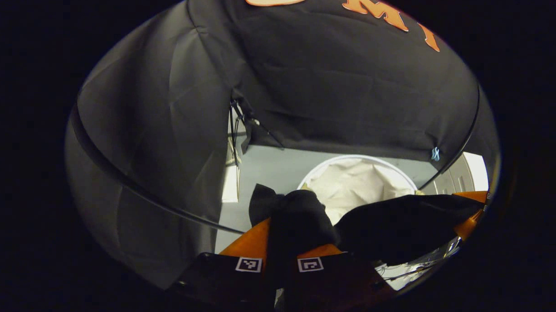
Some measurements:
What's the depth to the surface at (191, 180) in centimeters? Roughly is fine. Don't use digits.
fifty-eight centimetres
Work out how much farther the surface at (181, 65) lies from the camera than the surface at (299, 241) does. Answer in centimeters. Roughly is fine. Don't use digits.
thirty centimetres
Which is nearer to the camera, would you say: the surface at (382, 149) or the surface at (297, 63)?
the surface at (297, 63)
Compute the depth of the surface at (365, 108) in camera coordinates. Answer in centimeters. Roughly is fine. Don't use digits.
sixty-two centimetres
